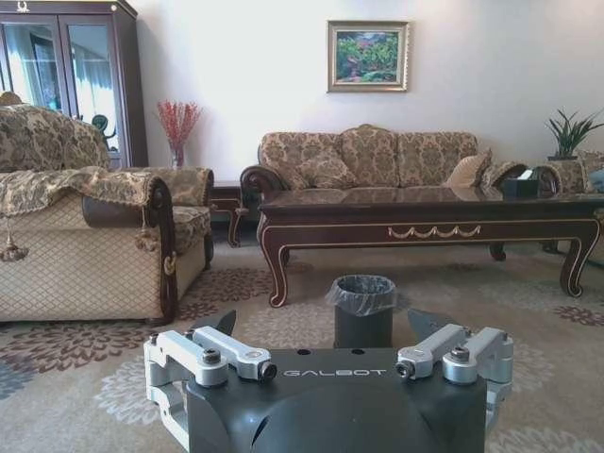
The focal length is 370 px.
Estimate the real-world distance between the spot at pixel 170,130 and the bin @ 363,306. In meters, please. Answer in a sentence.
The distance separating the spot at pixel 170,130 and the bin @ 363,306 is roughly 2.87 m.
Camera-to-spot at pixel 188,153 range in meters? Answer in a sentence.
Along the camera's viewing axis, the spot at pixel 188,153 is 3.68 m out.
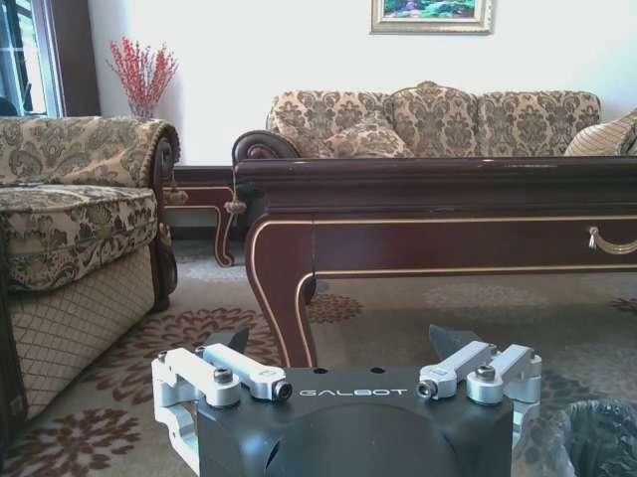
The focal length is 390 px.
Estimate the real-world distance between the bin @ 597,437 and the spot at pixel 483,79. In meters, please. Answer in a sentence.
The distance separating the bin @ 597,437 and the spot at pixel 483,79 is roughly 2.73 m.
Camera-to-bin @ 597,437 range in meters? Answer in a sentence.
Along the camera's viewing axis, the bin @ 597,437 is 0.37 m out.
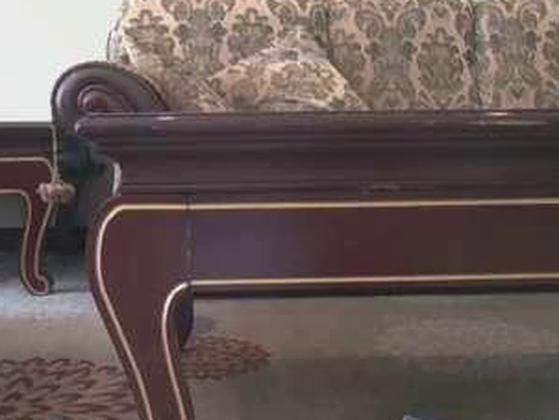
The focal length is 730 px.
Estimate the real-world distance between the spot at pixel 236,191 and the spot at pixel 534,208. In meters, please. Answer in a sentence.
The distance separating the spot at pixel 236,191 and the spot at pixel 534,208 is roughly 0.35 m.
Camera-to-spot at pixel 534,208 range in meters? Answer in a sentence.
Along the camera's viewing axis, the spot at pixel 534,208 is 0.90 m out.
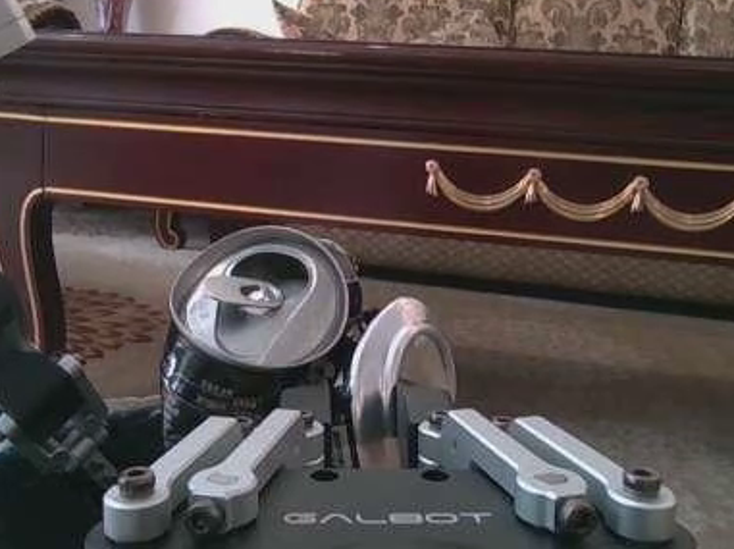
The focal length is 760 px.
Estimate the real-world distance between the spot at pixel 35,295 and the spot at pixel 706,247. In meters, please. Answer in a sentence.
The distance separating the spot at pixel 35,295 and the spot at pixel 706,247 is roughly 0.82 m.
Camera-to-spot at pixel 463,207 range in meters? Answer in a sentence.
Along the camera's viewing axis, the spot at pixel 463,207 is 0.85 m out.
